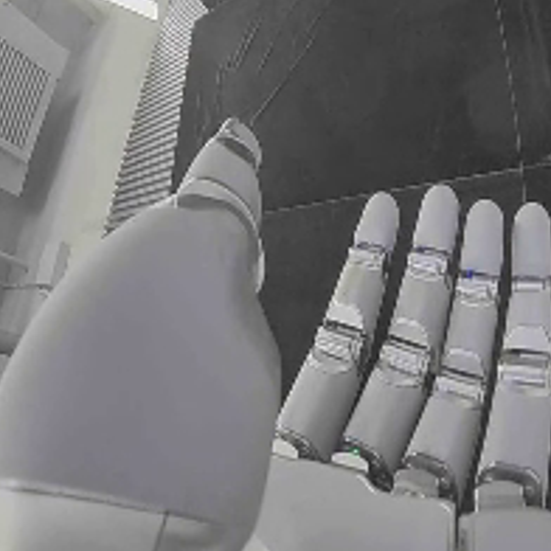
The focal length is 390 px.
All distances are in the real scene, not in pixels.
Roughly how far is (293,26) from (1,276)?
1.796m

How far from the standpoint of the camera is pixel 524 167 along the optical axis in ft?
1.984

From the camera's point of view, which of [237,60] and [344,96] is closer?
[344,96]

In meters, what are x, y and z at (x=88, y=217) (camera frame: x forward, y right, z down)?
(1.547, -0.813, -0.193)

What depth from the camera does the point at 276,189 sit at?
0.894m

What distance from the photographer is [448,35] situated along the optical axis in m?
0.710

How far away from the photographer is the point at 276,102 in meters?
0.951

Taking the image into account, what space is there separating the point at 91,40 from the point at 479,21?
2.295 m

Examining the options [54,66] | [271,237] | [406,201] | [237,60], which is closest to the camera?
[406,201]

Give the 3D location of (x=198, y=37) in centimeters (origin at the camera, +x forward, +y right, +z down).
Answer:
(123.1, -26.8, -66.7)

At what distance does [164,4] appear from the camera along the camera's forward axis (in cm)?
176.5

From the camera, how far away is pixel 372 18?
2.712 feet

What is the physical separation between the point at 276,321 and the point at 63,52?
1921 millimetres

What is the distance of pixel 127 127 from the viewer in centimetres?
156.1

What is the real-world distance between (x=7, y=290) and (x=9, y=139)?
0.649 m

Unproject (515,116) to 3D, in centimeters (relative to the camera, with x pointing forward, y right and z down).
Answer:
(61.9, 45.4, -22.9)

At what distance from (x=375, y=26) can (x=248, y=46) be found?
1.345 feet

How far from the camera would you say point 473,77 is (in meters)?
0.672

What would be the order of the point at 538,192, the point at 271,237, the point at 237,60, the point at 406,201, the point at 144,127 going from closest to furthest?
the point at 538,192, the point at 406,201, the point at 271,237, the point at 237,60, the point at 144,127

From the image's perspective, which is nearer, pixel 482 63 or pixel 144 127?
pixel 482 63

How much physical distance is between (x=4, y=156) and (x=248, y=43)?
1.395 metres

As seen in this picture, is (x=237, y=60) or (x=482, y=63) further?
(x=237, y=60)

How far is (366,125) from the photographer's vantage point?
795 mm
